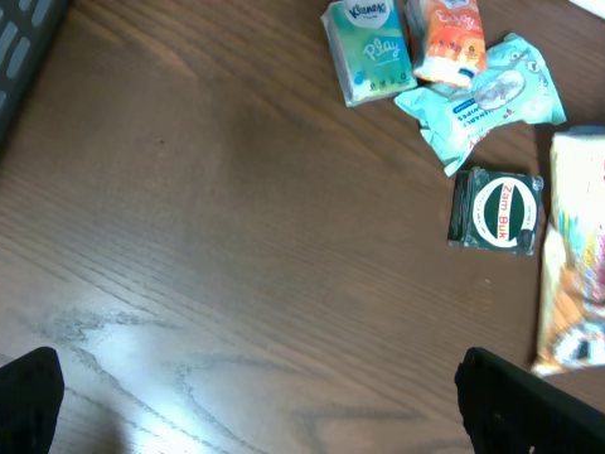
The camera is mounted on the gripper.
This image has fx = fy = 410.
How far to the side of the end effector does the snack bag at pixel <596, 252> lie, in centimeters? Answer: 28.6 cm right
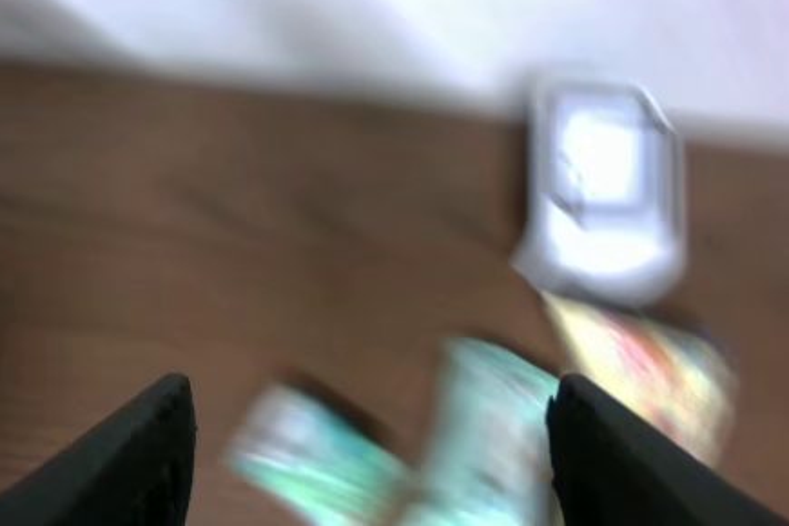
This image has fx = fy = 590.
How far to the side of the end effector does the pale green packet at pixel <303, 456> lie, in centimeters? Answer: 3.5 cm left
